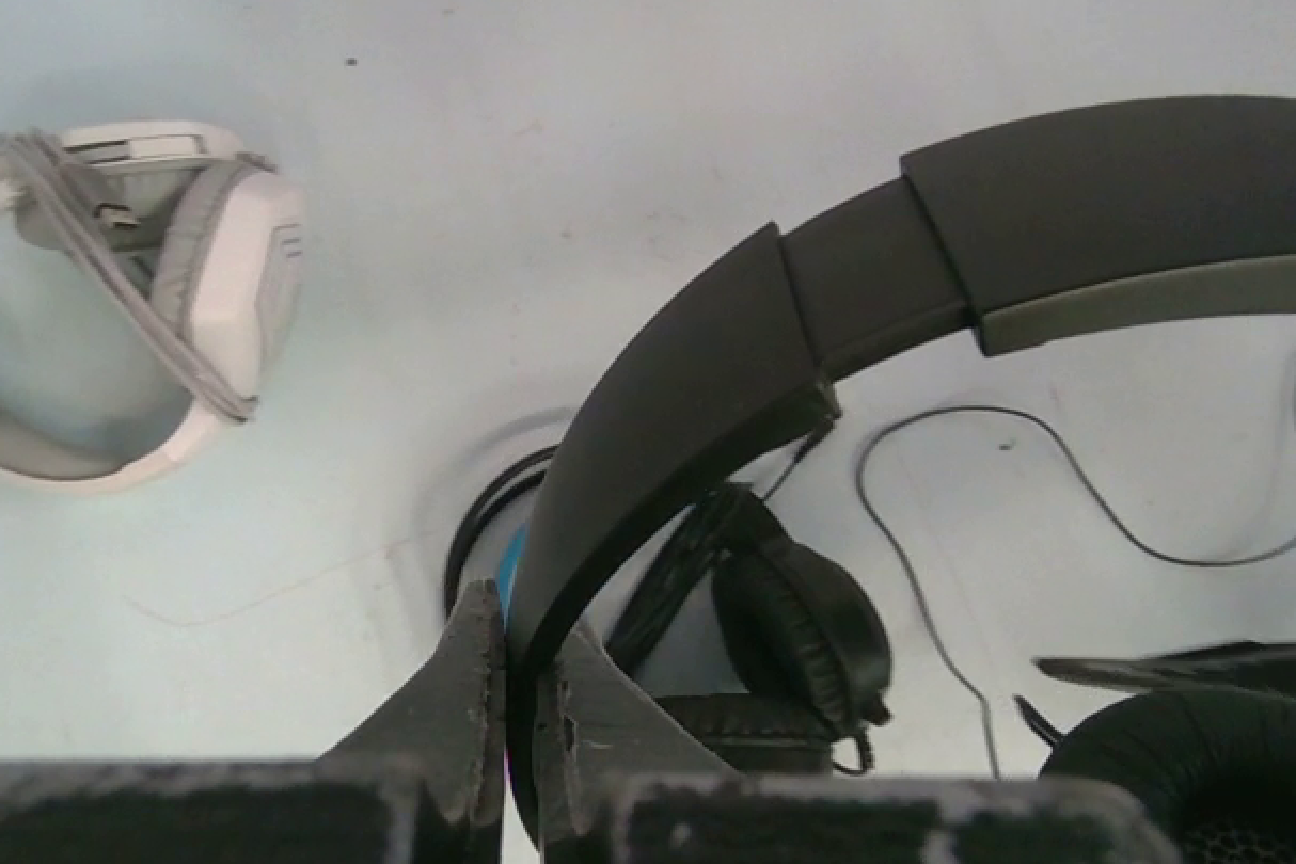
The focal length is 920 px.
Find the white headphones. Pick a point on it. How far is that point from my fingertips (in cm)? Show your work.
Where the fingertips would meet: pixel (525, 600), depth ≈ 14.9 cm
White headphones: pixel (116, 190), depth ≈ 42.1 cm
Ahead = object depth - fingertip depth = 42.1 - 14.9 = 27.2 cm
Right of the fingertips ≈ -19.3 cm
Down from the fingertips ≈ -15.6 cm
Straight-line distance = √(ahead² + right² + down²) = √(27.2² + (-19.3)² + (-15.6)²) = 36.8 cm
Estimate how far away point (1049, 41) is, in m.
0.613
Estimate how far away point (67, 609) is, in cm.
47.4
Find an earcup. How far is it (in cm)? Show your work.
Position in the image: (795, 611)
Edge pixels: (773, 543), (837, 734)
Span in the image = √((837 - 773)² + (734 - 543)²) = 201 px
True span ≈ 9.4 cm
Depth = focal length × true span / span in the image = 920 × 9.4 / 201 = 43.0 cm
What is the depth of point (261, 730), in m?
0.476
